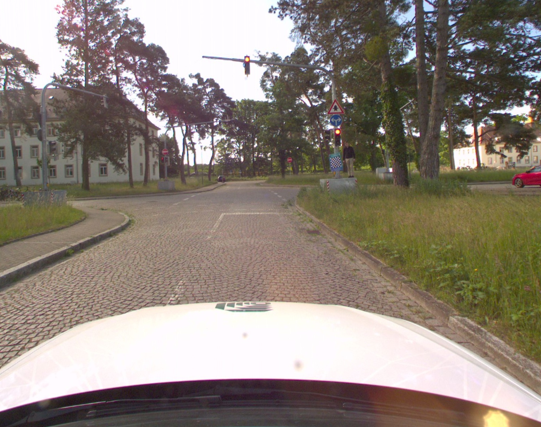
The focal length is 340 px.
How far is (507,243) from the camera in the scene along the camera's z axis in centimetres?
484

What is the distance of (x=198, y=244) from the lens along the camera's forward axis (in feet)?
24.1

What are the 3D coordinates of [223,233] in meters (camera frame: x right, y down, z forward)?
(-1.24, 0.50, 8.64)

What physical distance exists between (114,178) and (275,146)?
28.6 m

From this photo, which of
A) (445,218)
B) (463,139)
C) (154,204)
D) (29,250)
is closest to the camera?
(445,218)

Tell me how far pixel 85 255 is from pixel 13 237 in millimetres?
2442

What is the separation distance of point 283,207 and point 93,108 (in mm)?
21309

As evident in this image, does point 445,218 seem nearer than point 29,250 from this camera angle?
Yes

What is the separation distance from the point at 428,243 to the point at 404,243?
0.35 meters

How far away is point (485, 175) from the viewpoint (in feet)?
110

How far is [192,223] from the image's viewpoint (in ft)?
35.0

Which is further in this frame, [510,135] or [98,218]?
[510,135]

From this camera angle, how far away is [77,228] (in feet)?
33.1

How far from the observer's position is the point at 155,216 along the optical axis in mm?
13546

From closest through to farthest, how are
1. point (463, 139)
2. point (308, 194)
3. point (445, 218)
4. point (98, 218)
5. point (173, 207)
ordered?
1. point (445, 218)
2. point (98, 218)
3. point (308, 194)
4. point (173, 207)
5. point (463, 139)

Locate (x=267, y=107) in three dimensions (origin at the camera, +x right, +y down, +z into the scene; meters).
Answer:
(-0.60, -14.28, 44.95)

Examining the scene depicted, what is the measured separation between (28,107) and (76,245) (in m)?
48.5

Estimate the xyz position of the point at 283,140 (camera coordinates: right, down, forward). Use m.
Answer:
(1.50, -9.58, 44.78)

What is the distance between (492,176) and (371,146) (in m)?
15.7

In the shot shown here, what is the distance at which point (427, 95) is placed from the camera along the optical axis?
2058 cm

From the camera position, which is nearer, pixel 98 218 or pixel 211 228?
pixel 211 228

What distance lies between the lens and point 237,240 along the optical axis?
776cm

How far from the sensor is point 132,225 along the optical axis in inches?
453
